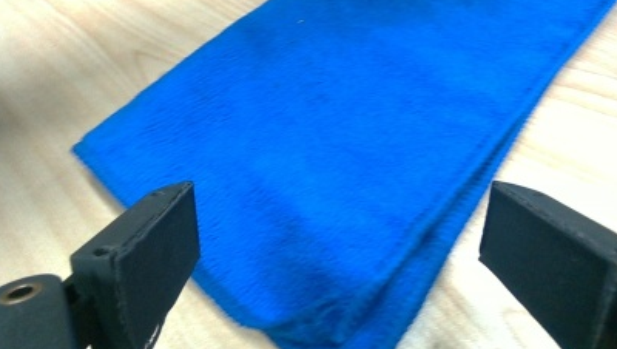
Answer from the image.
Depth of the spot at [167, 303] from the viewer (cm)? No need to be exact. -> Approx. 8 cm.
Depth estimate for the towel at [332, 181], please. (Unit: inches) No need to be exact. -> Approx. 6 in.
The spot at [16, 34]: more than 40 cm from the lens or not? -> No.
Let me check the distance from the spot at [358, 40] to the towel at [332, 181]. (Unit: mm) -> Approx. 86 mm.
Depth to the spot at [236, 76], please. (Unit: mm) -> Approx. 179 mm.
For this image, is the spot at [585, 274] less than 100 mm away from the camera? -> Yes.
